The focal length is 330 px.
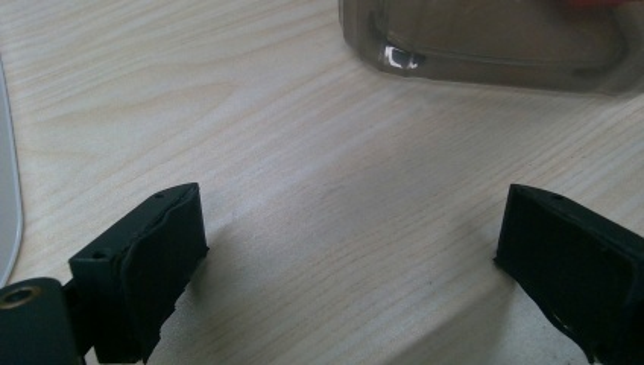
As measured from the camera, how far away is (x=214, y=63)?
13.8 cm

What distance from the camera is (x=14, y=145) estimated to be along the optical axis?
0.396ft

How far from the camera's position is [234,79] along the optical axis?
134 millimetres

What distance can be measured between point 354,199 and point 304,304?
1.45 inches

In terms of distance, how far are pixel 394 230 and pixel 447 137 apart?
4.2 cm

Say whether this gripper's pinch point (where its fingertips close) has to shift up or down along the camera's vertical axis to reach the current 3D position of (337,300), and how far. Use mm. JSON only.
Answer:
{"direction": "down", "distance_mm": 27}

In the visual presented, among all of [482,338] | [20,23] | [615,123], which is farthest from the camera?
[20,23]

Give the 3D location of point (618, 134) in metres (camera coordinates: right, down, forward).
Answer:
(0.110, -0.018, 0.121)

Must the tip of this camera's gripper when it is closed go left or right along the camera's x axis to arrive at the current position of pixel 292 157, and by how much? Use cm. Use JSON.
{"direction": "left", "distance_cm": 2.0}

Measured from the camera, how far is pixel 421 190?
4.42 inches

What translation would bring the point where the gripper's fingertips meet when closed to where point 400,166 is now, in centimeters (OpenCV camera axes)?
(1.8, -1.3, 0.3)

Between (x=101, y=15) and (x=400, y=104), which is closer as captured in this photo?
(x=400, y=104)

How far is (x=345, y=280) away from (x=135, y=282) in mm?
57

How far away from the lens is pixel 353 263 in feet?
0.333

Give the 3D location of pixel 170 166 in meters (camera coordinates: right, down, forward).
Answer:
(-0.054, -0.006, 0.117)

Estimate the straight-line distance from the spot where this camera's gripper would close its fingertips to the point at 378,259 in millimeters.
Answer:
21

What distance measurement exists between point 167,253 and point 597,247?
0.087 meters

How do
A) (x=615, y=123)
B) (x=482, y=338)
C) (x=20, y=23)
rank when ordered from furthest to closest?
(x=20, y=23) → (x=615, y=123) → (x=482, y=338)

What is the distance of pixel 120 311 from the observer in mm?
60

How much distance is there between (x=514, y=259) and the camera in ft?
0.272

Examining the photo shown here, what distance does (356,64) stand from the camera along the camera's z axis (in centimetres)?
13.7

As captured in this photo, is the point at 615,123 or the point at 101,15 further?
the point at 101,15

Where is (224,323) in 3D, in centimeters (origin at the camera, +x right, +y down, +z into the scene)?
(-2.8, 4.0, 9.5)

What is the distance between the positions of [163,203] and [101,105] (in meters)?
0.079

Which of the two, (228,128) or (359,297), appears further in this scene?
(228,128)

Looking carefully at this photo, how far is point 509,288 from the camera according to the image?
0.098m

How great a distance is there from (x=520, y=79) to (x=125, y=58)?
0.537 ft
